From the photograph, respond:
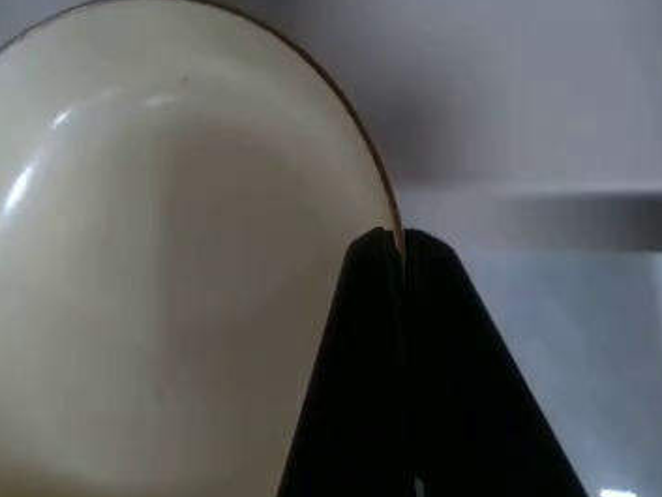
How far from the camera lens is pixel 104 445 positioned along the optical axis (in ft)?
0.612

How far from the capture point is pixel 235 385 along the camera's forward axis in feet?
0.609

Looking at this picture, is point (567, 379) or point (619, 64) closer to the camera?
point (619, 64)

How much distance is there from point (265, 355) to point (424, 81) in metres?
0.140

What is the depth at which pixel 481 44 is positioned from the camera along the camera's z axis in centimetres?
25.6

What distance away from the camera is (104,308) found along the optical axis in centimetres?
19.5

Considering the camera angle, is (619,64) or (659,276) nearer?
(619,64)

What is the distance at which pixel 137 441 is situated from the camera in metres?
0.186

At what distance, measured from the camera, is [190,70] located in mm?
177

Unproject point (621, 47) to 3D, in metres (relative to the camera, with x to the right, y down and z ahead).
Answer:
(0.118, -0.081, 0.246)

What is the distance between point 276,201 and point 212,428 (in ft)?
0.232

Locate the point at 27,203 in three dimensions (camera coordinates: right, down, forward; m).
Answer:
(-0.095, -0.014, 0.196)

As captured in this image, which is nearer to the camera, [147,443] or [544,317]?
[147,443]

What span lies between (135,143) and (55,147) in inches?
1.03

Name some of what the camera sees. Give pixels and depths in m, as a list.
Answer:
- small bowl (122,287): 0.195 m

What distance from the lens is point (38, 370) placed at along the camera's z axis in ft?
0.631

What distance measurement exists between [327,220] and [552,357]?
0.503 metres

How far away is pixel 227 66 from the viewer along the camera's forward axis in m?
0.172
